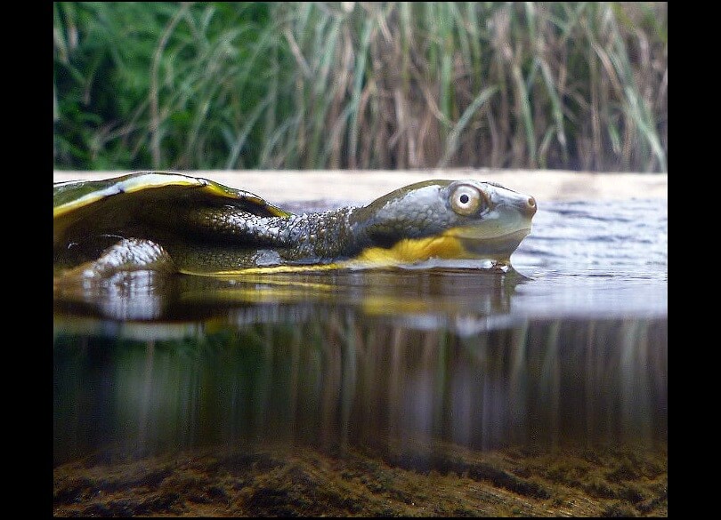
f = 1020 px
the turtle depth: 14.3 inches
